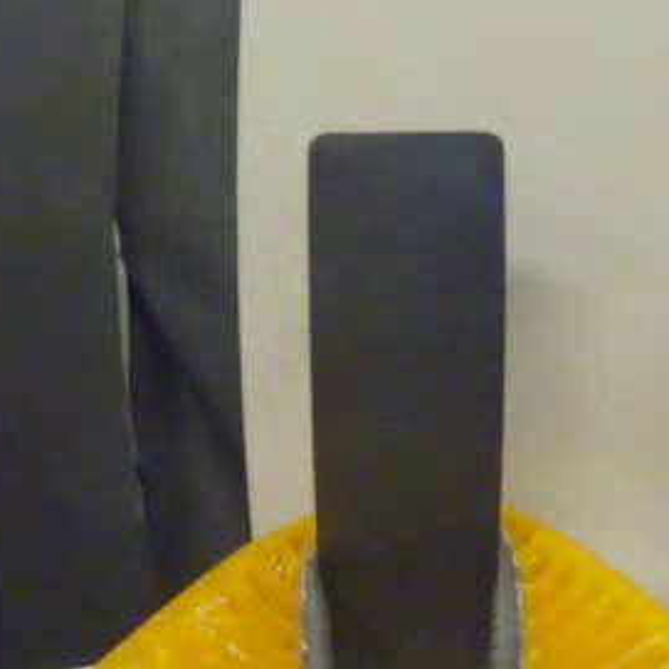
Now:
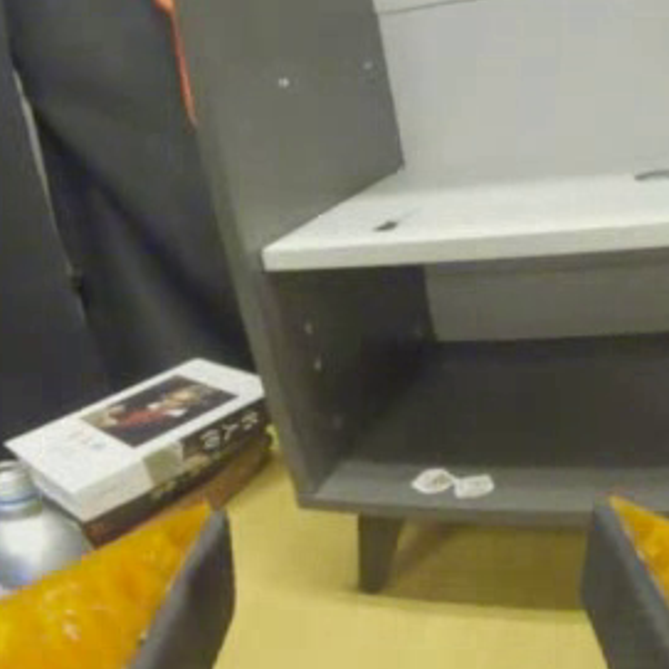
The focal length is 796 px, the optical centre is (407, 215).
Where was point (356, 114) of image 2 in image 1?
hidden
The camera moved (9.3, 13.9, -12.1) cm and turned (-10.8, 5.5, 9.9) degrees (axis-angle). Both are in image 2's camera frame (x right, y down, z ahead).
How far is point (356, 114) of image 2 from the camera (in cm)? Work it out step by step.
Same point in image 1: hidden, so can't triangulate
Depth ≈ 63.0 cm
